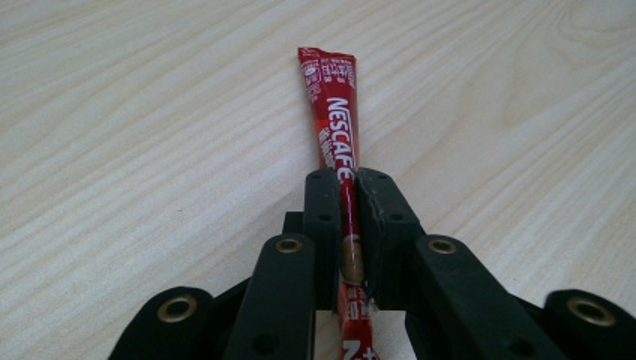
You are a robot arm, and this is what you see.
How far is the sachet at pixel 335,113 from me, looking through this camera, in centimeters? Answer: Close to 11 centimeters.
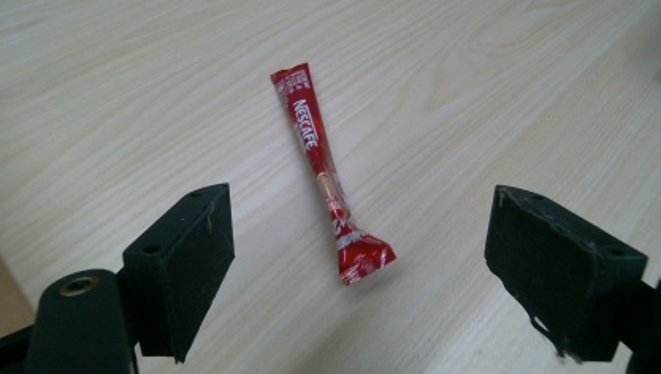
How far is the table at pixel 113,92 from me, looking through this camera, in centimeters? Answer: Close to 22 centimeters.
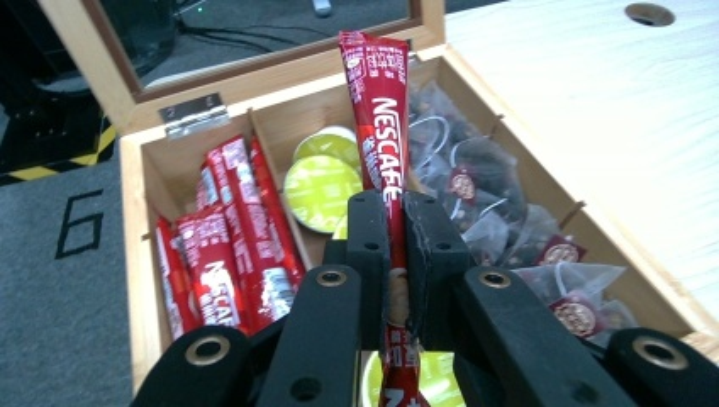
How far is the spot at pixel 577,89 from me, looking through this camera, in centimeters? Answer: Close to 35 centimeters.
